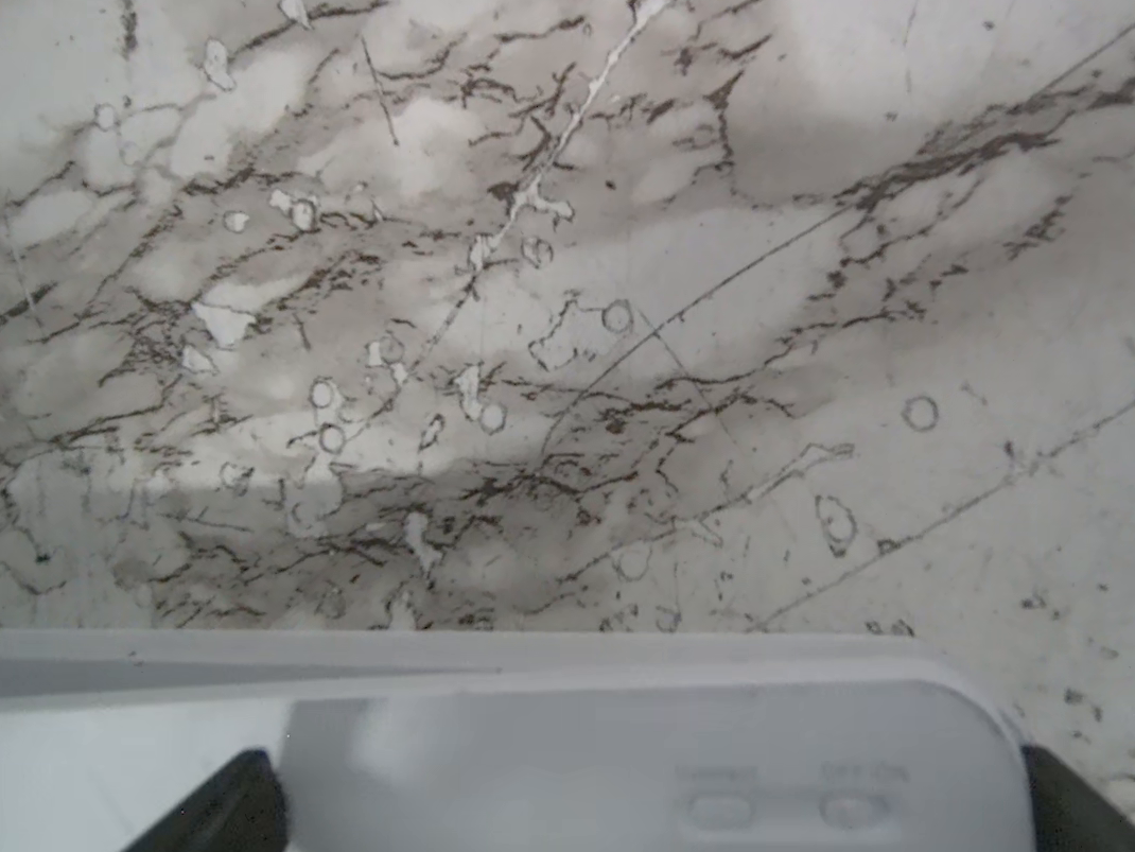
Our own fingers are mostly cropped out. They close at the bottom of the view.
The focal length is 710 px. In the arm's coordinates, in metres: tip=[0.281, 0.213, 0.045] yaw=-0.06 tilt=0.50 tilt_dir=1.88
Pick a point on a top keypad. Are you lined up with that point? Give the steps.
Top keypad: at (636, 830)
Going straight down, the gripper lands at: (644, 806)
Gap right in the picture ≈ 0.001 m
Gap up in the picture ≈ 0.002 m
Picture right, in the arm's axes = (cos(yaw), sin(yaw)) = (cos(-0.06), sin(-0.06)) = (0.998, -0.060)
Picture up, in the arm's axes = (-sin(yaw), cos(yaw)) = (0.060, 0.998)
Move = gap right × picture right + gap up × picture up = 0.001 × (0.998, -0.060) + 0.002 × (0.060, 0.998) = (0.001, 0.002) m
Target = tip + move = (0.281, 0.213) + (0.001, 0.002) = (0.282, 0.215) m
Distance to move = √(0.001² + 0.002²) = 0.002 m
Lined up (within 0.02 m)? 0.002 < 0.02, so yes
